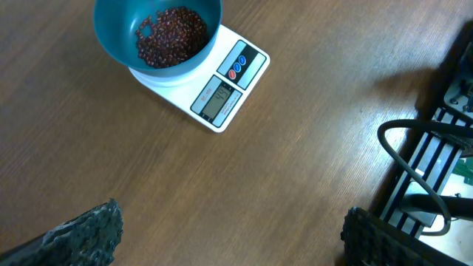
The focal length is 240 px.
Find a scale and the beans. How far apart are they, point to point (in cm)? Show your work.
Scale: pixel (222, 92), depth ≈ 37.8 cm
Beans: pixel (170, 35), depth ≈ 36.8 cm
Difference in the image plane ≈ 11.8 cm
Depth difference = 37.8 - 36.8 = 1.0 cm
Straight-line distance = √(difference in the image plane² + depth difference²) = √(11.8² + 1.0²) = 11.8 cm
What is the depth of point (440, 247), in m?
0.35
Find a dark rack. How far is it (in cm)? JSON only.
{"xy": [432, 155], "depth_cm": 36.1}
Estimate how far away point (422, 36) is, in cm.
41.6
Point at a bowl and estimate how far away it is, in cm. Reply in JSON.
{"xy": [114, 30], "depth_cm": 34.0}
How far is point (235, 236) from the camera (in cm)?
35.7
